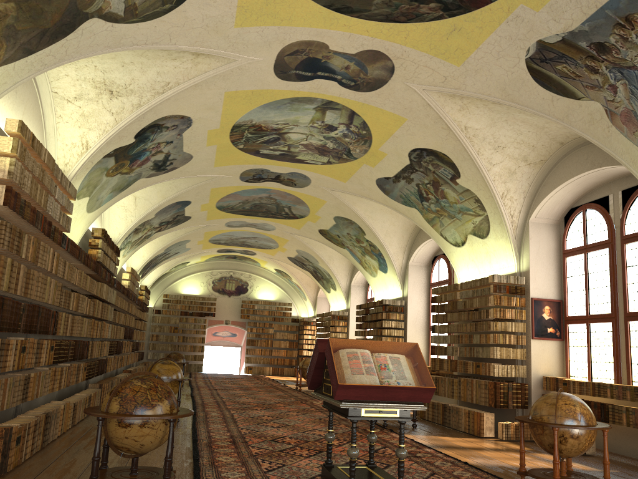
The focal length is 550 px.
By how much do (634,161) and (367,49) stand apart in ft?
17.1

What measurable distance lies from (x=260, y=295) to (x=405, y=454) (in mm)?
31297

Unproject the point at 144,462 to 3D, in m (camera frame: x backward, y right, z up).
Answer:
(-8.37, -2.65, -3.21)

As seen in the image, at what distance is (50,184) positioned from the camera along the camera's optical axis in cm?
958

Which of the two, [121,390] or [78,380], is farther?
[78,380]

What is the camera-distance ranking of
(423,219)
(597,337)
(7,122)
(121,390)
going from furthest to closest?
(423,219)
(597,337)
(7,122)
(121,390)

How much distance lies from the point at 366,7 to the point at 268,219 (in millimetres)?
16263

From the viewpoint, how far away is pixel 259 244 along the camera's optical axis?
30991mm

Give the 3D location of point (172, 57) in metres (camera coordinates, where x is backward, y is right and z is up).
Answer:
(-10.28, -2.73, 3.59)

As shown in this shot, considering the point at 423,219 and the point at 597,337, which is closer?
the point at 597,337

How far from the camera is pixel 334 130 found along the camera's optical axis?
47.3 feet

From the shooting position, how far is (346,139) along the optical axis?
14.8 m

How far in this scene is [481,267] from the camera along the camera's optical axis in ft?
51.3

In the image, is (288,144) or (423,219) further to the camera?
(423,219)

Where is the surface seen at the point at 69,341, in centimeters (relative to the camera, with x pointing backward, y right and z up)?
(-1222, -552, -201)

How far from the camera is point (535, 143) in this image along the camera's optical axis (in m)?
12.5

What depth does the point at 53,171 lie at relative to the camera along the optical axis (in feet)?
31.7

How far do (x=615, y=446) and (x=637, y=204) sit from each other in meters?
5.10

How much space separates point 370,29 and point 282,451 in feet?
25.0

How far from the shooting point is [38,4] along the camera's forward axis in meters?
6.76

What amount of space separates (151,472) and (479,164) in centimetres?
986

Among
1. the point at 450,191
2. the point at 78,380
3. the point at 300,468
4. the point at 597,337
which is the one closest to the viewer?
the point at 300,468

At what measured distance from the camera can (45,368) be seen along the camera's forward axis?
10.9 metres
